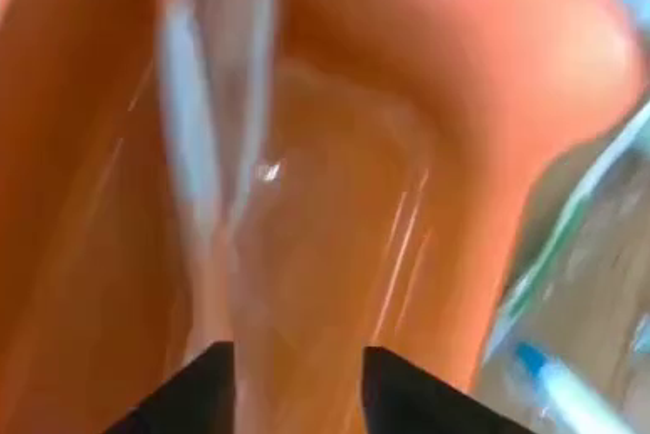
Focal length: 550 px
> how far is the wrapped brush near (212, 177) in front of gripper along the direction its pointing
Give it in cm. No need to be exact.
6 cm.
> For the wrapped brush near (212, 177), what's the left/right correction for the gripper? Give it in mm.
It's 21 mm left.
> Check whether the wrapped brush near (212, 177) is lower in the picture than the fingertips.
No.
